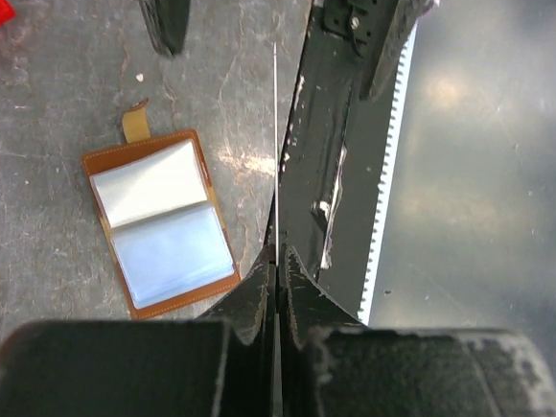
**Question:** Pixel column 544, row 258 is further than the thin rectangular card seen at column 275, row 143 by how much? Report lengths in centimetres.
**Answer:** 11.7

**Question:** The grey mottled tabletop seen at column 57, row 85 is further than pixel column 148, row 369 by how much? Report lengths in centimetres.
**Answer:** 30.2

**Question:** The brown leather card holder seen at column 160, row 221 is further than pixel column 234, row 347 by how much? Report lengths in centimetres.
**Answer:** 30.4

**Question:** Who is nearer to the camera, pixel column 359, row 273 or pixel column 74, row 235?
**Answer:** pixel column 74, row 235

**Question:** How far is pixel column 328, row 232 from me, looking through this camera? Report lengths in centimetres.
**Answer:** 39.6

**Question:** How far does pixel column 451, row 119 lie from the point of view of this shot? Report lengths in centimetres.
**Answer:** 44.8

